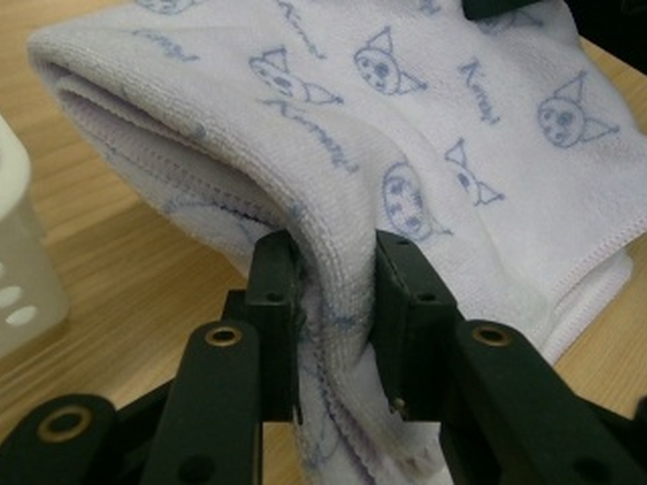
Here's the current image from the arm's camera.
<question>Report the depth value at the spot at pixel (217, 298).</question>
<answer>7.0 in.</answer>
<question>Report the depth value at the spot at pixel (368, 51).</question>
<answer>6.4 in.</answer>
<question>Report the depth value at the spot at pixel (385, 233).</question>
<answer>3.8 in.</answer>
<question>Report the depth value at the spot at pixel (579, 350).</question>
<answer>8.2 in.</answer>
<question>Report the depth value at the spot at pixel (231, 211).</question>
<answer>3.9 in.</answer>
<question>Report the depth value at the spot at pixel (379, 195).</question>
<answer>4.0 in.</answer>
